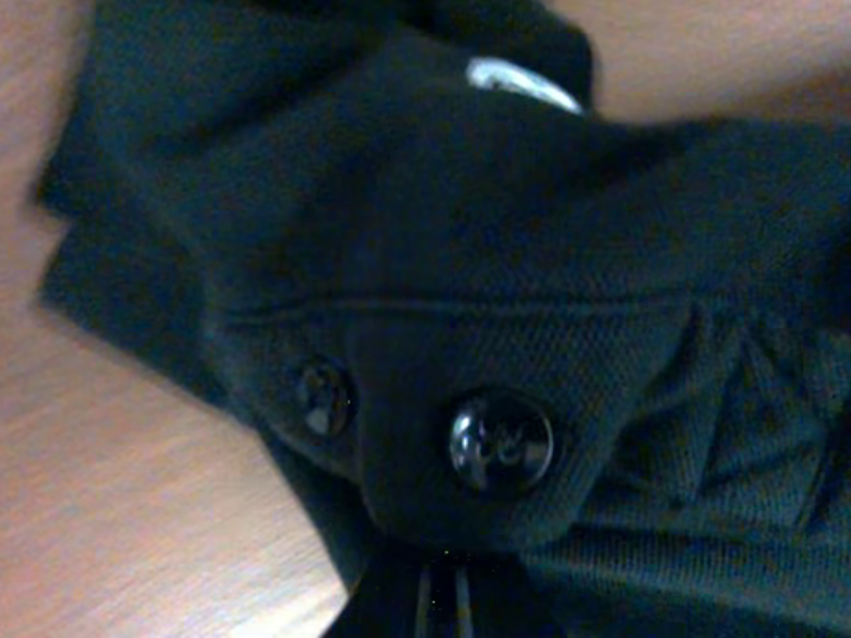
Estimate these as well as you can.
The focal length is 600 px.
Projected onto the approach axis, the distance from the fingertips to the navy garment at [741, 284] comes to 40 mm.
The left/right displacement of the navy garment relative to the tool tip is 59 mm to the right.
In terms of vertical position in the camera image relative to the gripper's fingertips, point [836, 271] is further up.
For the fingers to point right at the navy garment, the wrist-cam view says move up.
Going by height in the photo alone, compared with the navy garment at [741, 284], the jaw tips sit lower.
